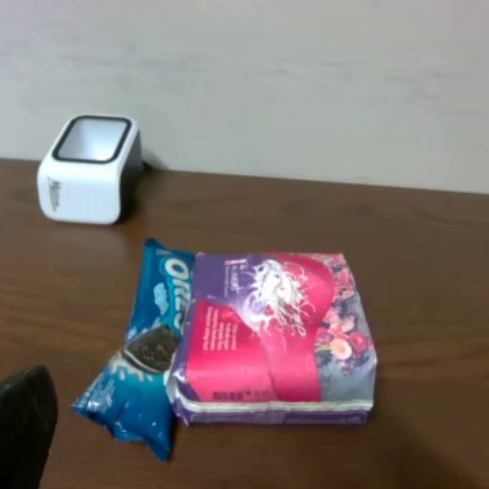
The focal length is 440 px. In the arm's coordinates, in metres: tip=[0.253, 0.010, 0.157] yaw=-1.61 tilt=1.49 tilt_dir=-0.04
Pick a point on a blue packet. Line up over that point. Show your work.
Blue packet: at (122, 401)
Where the gripper would land: below the picture
Gap right in the picture ≈ -0.081 m
Gap up in the picture ≈ 0.106 m
Picture right, in the arm's axes = (cos(yaw), sin(yaw)) = (cos(-1.61), sin(-1.61)) = (-0.039, -0.999)
Picture up, in the arm's axes = (-sin(yaw), cos(yaw)) = (0.999, -0.039)
Move = gap right · picture right + gap up · picture up = -0.081 · (-0.039, -0.999) + 0.106 · (0.999, -0.039) = (0.109, 0.077) m
Goal = tip + move = (0.253, 0.010) + (0.109, 0.077) = (0.362, 0.087) m
Length of the move = √(0.109² + 0.077²) = 0.133 m
Lined up before the move (within 0.02 m)? 0.133 ≥ 0.02, so no
